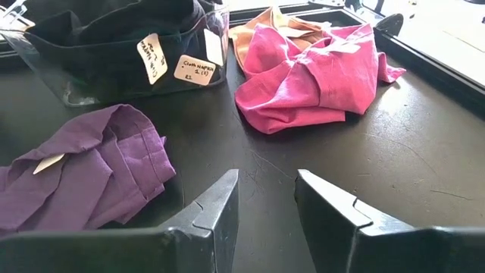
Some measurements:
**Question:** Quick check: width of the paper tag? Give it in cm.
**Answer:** 3.1 cm

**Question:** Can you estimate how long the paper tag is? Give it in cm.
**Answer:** 5.0 cm

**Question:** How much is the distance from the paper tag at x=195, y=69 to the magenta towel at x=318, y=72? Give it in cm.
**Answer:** 15.8 cm

